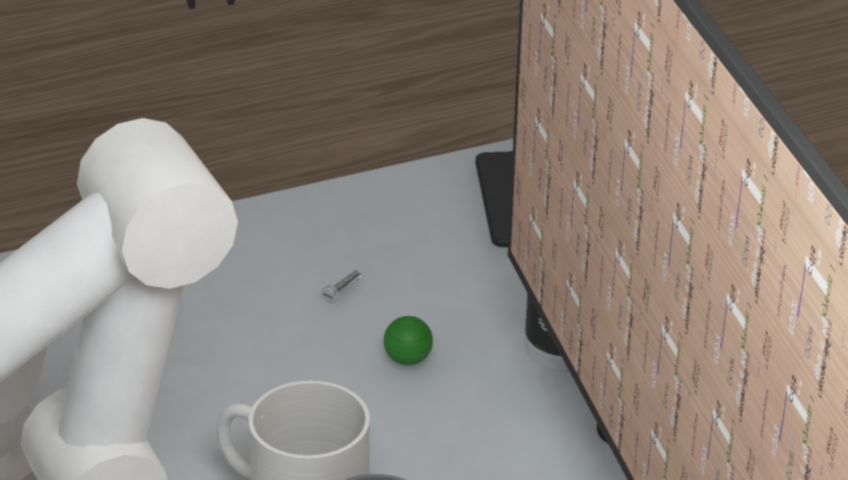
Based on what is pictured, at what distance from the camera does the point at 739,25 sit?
151.28 inches

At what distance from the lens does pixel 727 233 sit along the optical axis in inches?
46.76

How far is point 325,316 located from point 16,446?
305 mm

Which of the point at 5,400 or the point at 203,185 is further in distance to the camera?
the point at 5,400

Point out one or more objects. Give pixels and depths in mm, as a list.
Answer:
- mug [301, 432]: 1566 mm

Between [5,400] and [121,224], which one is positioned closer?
[121,224]

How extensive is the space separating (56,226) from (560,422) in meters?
0.516

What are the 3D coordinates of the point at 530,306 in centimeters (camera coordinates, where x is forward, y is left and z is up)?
(169.9, -8.5, -5.3)

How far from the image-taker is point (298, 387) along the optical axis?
154.1cm

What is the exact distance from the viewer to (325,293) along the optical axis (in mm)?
1776

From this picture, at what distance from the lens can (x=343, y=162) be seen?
3450 mm

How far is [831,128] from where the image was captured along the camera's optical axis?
356.1 cm

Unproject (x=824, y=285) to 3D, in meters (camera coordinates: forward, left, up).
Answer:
(1.071, -0.201, -0.023)

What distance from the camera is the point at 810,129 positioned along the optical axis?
3.557 meters

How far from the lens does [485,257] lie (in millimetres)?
1837

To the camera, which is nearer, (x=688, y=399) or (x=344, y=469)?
(x=688, y=399)

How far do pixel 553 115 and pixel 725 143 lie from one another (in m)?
0.309

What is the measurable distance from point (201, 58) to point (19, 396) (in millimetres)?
2228
